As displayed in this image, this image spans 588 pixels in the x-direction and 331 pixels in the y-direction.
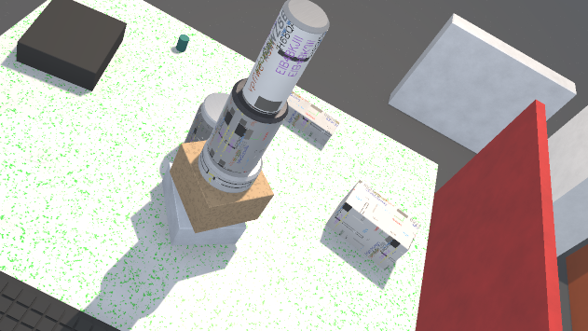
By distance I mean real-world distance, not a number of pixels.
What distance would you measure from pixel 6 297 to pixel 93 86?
38.5cm

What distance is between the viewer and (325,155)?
3.413 feet

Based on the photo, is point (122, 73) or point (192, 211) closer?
point (192, 211)

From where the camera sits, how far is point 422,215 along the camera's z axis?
1050mm

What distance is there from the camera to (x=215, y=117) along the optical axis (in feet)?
2.695

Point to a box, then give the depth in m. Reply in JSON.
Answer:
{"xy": [71, 42], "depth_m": 0.887}

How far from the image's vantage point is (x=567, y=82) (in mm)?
2127

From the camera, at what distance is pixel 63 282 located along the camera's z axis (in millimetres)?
694

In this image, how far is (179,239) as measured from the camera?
0.779 m

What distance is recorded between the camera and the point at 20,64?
872 millimetres

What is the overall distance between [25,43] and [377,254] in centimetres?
66.4

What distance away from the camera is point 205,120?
0.825 m

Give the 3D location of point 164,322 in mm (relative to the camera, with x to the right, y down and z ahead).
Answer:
(-172, 208, 719)

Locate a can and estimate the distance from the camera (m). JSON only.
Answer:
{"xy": [242, 132], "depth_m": 0.657}

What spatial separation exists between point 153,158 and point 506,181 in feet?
1.981

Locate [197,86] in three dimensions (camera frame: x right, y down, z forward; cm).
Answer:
(-18.1, -14.8, 100.9)

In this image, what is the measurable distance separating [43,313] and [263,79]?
385mm
